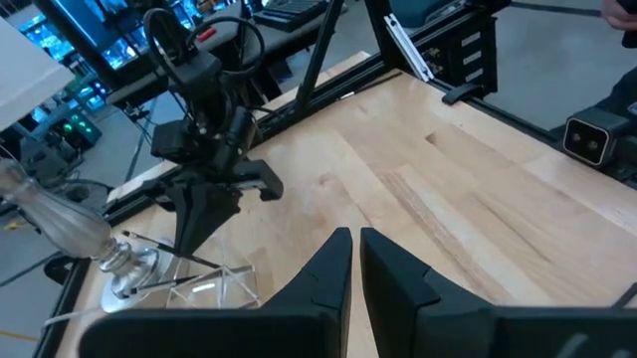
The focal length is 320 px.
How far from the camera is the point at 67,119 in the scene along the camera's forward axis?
15.053 feet

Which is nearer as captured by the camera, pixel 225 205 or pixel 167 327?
pixel 167 327

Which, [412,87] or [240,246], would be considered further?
[412,87]

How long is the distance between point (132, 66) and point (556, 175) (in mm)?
1115

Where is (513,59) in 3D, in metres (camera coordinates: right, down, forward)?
(1.231, -0.791, 2.049)

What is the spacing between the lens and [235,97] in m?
0.399

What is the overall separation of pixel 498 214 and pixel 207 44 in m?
0.915

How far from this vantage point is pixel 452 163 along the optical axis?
0.429 metres

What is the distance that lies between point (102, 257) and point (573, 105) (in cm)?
195.3

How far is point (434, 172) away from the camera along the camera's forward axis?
0.430m

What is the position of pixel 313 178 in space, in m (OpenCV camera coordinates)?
(-0.013, -0.006, 0.529)

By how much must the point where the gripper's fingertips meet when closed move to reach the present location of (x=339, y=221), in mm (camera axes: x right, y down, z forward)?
(15, 33, 326)

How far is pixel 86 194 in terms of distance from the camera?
240.3 centimetres

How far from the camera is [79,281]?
57.1 centimetres

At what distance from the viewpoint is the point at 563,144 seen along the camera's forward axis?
36.1 cm

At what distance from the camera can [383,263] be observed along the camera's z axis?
0.078 meters

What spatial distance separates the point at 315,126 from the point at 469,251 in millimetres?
403

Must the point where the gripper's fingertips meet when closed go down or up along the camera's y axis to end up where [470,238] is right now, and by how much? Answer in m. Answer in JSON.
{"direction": "down", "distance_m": 0.040}

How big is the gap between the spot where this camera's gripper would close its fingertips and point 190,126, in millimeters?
284

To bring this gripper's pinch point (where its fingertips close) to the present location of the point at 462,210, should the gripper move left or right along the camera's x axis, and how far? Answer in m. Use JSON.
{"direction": "right", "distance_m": 0.152}

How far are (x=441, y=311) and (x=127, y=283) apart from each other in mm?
504

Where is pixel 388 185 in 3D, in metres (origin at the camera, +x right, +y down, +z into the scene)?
(0.094, 0.004, 0.448)

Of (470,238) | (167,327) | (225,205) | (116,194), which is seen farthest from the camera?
(116,194)

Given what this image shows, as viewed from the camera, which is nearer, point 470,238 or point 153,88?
point 470,238

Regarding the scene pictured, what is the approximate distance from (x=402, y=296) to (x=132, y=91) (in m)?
1.166

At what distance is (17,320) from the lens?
222.3 centimetres

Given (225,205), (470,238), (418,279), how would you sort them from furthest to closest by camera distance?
(225,205) → (470,238) → (418,279)
